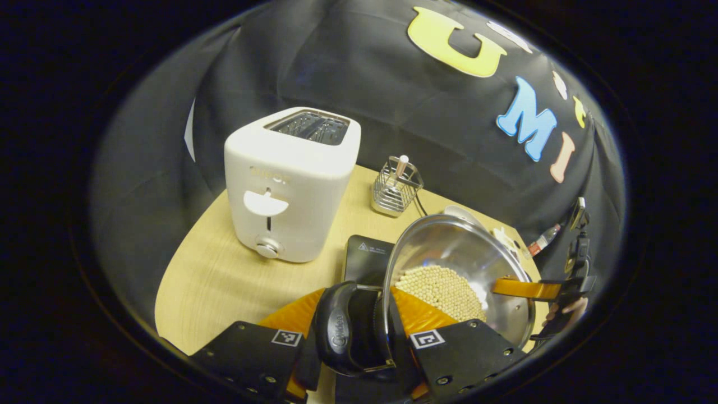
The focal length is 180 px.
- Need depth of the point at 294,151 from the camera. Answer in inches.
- 5.4 inches, roughly.
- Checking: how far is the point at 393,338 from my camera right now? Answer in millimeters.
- I'd estimate 73 millimeters.
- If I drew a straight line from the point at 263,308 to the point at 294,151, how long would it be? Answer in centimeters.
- ~20.4 centimeters
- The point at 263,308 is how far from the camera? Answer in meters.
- Approximately 0.161 meters.
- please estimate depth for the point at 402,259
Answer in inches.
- About 8.1 inches from the camera.
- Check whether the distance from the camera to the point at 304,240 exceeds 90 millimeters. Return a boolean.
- true
